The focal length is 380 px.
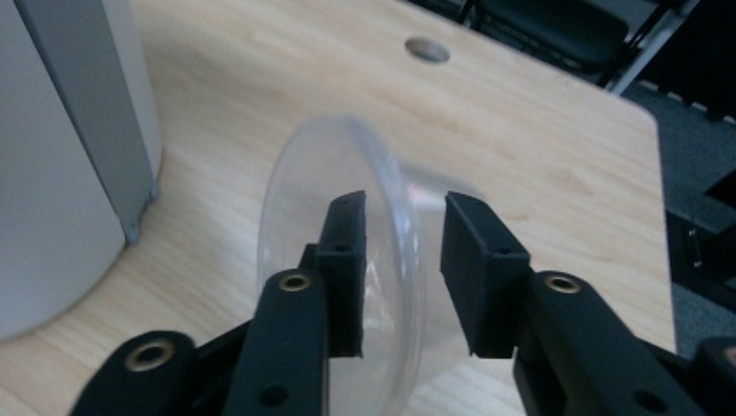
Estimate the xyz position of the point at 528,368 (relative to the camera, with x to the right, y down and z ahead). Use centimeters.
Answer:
(3.0, 3.0, 7.0)

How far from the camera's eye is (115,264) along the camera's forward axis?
0.633 ft

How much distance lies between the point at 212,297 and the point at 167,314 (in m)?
0.022

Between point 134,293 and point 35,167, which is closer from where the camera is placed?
point 35,167

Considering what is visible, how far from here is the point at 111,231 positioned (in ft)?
0.584

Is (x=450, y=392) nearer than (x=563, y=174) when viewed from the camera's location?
Yes

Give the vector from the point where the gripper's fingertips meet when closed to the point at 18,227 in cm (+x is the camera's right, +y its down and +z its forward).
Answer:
(-13.1, 0.1, 1.9)

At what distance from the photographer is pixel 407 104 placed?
327mm

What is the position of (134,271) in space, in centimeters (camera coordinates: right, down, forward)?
(-12.0, 3.3, 19.3)

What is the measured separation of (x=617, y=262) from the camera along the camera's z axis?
0.874 feet

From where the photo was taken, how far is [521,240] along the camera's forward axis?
260mm

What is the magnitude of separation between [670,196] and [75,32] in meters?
1.704

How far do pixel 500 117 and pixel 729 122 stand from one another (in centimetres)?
218.0

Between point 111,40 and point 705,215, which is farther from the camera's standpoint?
point 705,215

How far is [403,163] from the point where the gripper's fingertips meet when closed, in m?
0.175

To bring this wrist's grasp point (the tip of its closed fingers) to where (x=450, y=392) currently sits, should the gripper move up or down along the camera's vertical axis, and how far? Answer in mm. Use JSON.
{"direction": "down", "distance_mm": 86}

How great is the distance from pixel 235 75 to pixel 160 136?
99mm

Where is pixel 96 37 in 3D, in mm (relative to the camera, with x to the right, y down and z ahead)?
(-99, -62, 137)

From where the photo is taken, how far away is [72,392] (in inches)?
6.19

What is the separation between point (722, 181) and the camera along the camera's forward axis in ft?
3.517

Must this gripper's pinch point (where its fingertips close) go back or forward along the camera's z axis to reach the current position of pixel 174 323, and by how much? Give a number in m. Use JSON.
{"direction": "forward", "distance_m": 0.069}

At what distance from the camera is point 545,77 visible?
41.2 centimetres

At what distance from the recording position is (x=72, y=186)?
14.3 centimetres

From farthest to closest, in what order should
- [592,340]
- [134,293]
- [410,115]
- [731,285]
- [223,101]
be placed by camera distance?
1. [731,285]
2. [410,115]
3. [223,101]
4. [134,293]
5. [592,340]

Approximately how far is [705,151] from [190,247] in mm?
2083

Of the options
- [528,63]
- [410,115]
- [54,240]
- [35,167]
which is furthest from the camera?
[528,63]

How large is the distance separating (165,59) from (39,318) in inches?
8.49
